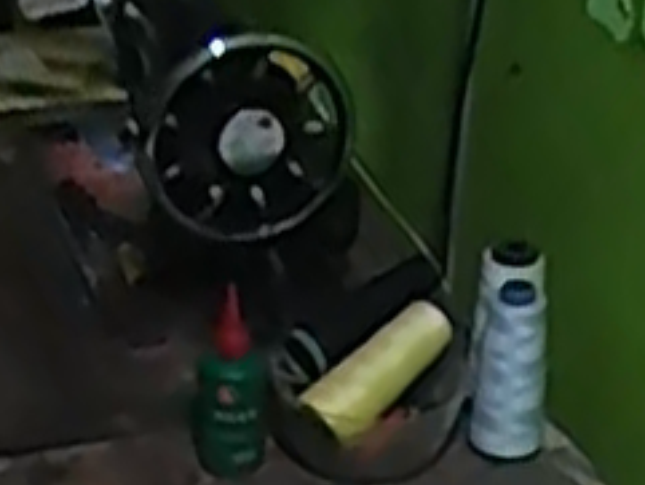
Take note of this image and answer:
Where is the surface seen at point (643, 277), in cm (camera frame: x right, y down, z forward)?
(20.3, 2.2, 104.8)

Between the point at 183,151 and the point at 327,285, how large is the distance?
0.483 ft

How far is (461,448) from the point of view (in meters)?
1.06

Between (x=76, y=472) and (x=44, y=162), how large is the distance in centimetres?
47.7

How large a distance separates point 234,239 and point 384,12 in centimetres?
37.0

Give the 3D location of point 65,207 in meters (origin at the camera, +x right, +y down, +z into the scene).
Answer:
(-0.210, -0.028, 1.362)

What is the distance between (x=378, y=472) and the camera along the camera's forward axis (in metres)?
1.04

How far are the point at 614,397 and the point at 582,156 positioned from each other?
16.6 centimetres

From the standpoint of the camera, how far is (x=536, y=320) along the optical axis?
103.4 centimetres

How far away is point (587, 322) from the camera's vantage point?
109.2 centimetres

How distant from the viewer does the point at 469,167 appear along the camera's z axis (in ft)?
4.08

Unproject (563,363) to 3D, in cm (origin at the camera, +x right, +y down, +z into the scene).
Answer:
(15.9, 8.0, 109.5)

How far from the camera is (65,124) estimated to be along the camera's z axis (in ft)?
4.88

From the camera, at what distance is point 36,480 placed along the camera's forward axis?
102.1cm

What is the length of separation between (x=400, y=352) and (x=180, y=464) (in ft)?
0.52

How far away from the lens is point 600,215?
3.581 ft

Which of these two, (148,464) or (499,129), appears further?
(499,129)

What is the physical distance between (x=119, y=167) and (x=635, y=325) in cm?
50.1

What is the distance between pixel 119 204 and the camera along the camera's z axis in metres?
1.36
